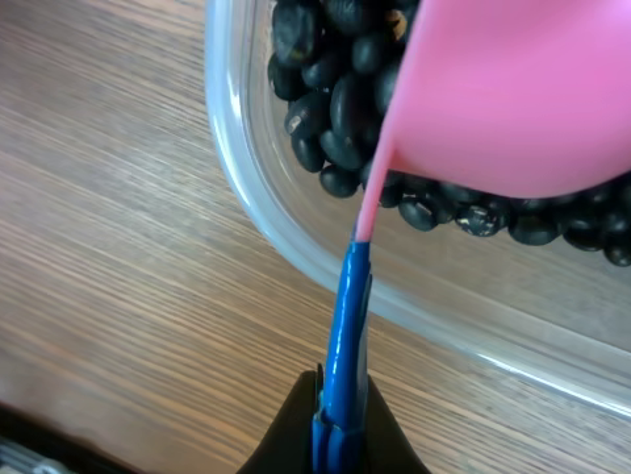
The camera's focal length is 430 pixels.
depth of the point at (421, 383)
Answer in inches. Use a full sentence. The estimated depth of the point at (421, 383) from the camera is 8 in.
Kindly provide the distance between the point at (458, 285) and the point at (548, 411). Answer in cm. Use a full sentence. As the crow flies, the point at (458, 285) to the point at (548, 411) is 8 cm.
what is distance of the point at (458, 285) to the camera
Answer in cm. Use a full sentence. The point at (458, 285) has a depth from the camera of 17 cm.
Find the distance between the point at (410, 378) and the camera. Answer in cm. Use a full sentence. The point at (410, 378) is at a depth of 20 cm.
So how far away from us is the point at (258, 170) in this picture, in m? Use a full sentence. In camera coordinates, the point at (258, 170) has a depth of 0.17 m.
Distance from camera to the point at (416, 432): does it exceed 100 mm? yes
